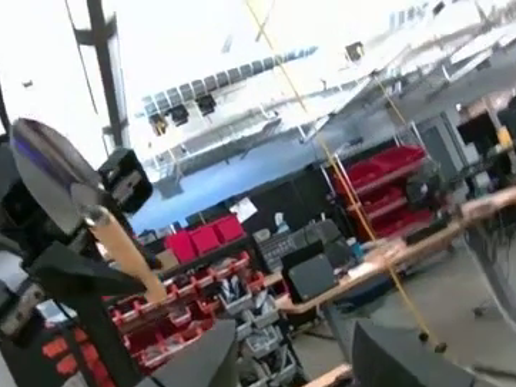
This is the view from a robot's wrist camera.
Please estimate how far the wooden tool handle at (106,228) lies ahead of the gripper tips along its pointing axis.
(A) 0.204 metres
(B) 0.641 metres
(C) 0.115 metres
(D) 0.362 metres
(A)
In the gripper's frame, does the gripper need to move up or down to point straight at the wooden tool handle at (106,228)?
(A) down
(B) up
(A)
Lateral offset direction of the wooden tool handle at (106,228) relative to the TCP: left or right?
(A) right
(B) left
(B)
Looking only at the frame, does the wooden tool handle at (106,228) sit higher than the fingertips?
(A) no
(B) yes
(B)
